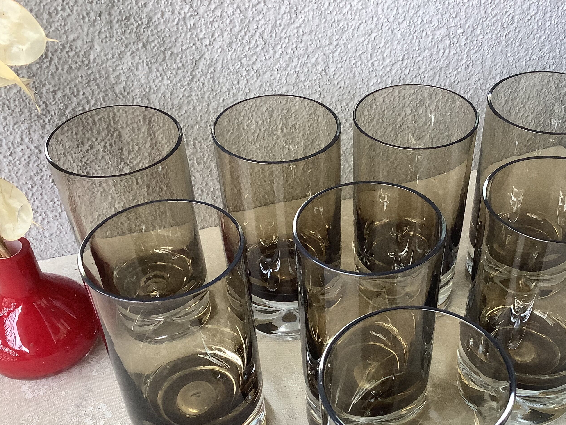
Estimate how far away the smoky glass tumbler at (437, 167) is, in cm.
41.9
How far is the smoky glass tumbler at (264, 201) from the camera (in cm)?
41.0
